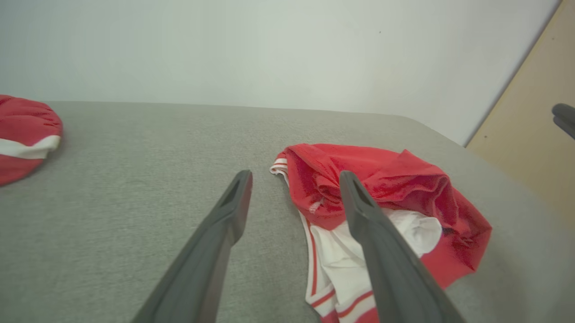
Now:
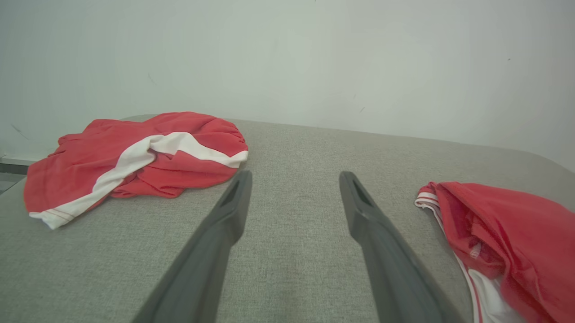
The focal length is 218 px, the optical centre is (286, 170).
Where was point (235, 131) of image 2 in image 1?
[45, 112]
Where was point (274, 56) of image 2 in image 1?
[131, 24]
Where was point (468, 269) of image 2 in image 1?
[310, 225]
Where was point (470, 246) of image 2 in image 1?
[311, 202]
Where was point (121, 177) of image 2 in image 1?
out of view
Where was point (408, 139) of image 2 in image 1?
[286, 110]
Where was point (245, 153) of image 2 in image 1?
[53, 139]
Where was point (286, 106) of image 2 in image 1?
[160, 85]
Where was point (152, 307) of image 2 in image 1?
on the gripper
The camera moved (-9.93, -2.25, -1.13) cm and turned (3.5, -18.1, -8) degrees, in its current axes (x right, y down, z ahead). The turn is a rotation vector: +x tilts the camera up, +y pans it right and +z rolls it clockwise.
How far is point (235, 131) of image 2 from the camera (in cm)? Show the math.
Same point in image 1: (45, 112)
Lens distortion: too large to triangulate
Estimated depth ≈ 31.5 cm
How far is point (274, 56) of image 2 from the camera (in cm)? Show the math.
Same point in image 1: (131, 24)
Lens distortion: too large to triangulate
Estimated depth ≈ 54.9 cm
